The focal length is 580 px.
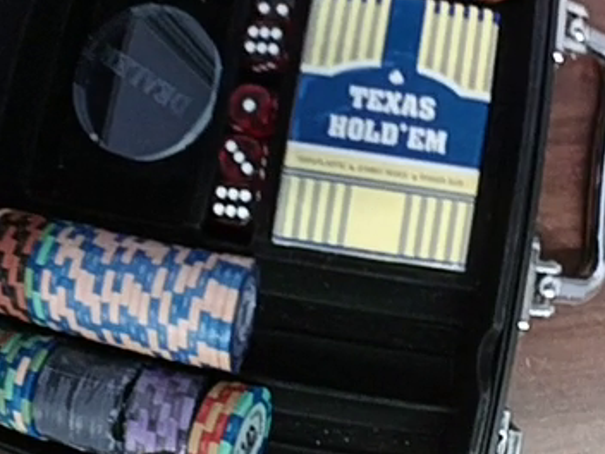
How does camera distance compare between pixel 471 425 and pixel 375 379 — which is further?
pixel 375 379

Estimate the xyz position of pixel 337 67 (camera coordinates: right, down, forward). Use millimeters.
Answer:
(11, -53, 189)

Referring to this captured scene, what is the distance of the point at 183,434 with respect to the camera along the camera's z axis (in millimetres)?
178

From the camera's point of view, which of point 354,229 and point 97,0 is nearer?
point 354,229

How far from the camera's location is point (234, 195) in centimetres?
20.1

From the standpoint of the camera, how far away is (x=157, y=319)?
0.587ft

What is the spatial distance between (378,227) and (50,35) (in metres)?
0.148

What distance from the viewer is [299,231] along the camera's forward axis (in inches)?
7.62

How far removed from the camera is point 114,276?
0.597ft

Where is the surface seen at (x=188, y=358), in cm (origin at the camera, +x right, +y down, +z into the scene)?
(-3.8, 4.3, 18.4)

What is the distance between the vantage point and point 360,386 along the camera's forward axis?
0.675 feet

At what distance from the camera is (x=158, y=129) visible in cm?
21.3

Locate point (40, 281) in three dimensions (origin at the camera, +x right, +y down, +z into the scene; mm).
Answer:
(-90, 19, 184)

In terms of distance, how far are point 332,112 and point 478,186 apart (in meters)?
0.055

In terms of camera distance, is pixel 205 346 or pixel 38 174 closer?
pixel 205 346

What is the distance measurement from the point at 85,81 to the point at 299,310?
0.123 meters

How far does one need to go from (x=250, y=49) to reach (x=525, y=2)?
10.0 cm

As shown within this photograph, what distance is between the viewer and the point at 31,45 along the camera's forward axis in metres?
0.201

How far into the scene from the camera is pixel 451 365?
20.2 centimetres

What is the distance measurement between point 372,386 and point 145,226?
100 mm

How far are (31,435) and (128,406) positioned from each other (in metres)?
0.047
